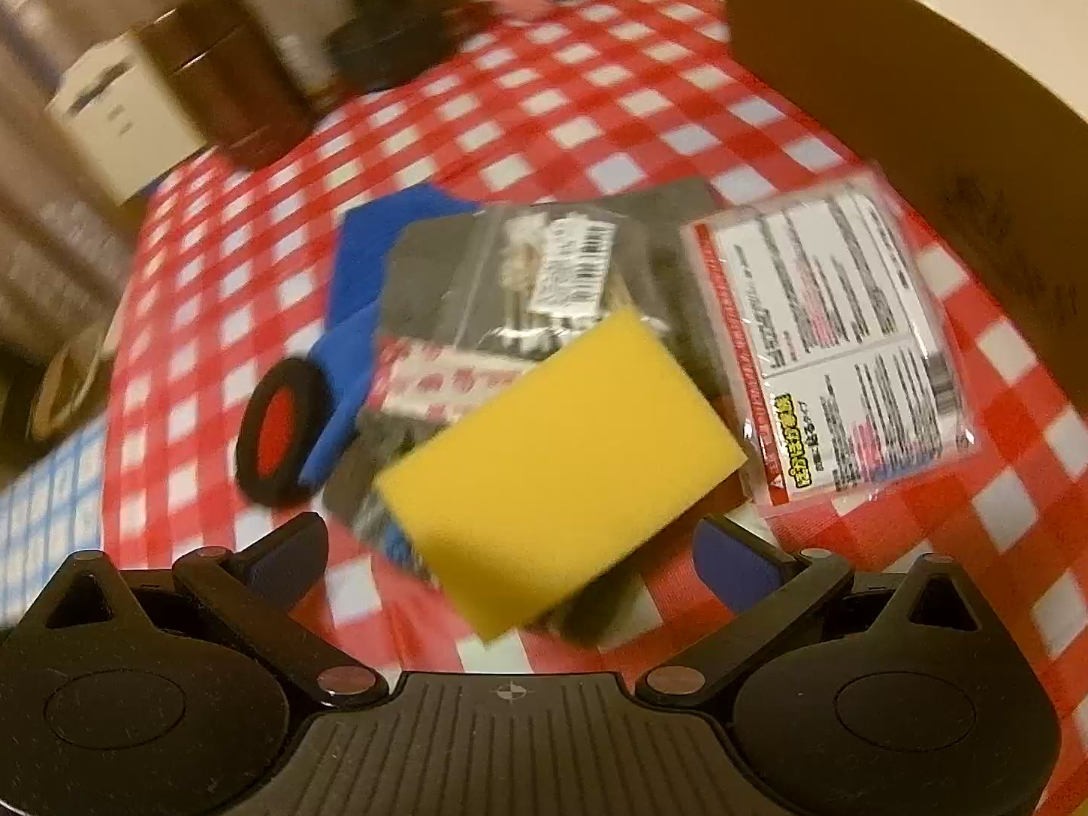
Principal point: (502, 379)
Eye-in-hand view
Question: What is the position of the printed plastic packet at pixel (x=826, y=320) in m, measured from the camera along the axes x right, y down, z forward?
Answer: [0.133, -0.027, 0.207]

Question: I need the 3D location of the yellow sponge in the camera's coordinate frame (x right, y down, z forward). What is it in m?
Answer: [0.016, 0.029, 0.178]

